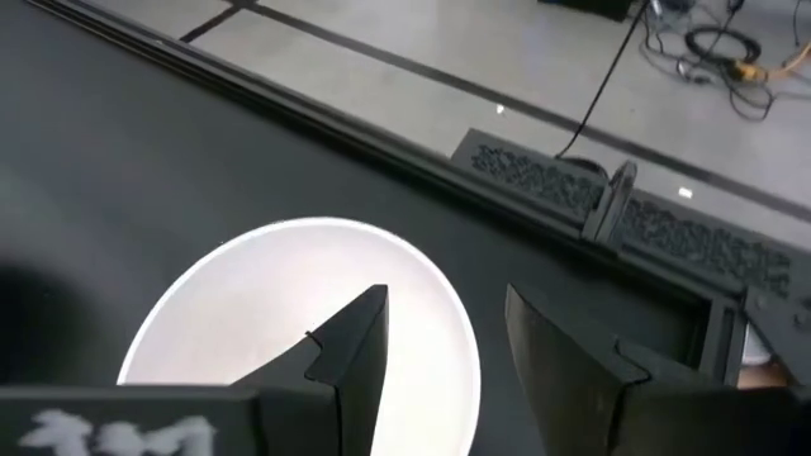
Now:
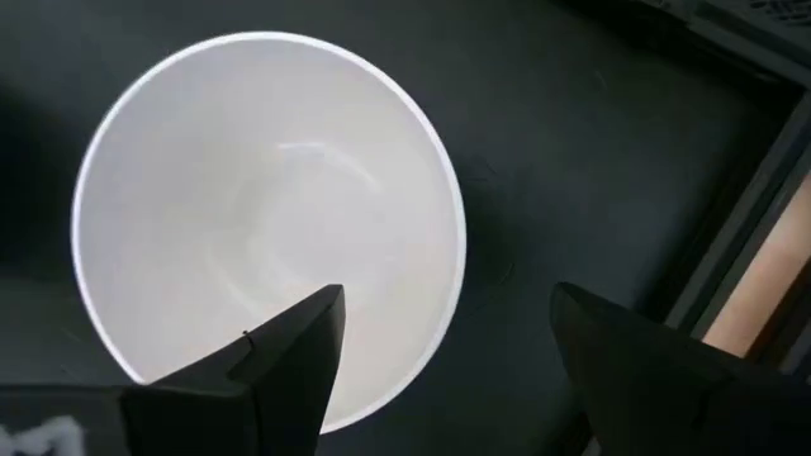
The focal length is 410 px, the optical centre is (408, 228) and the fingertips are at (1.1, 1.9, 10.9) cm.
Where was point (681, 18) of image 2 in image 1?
[611, 250]
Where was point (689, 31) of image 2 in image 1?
[619, 259]
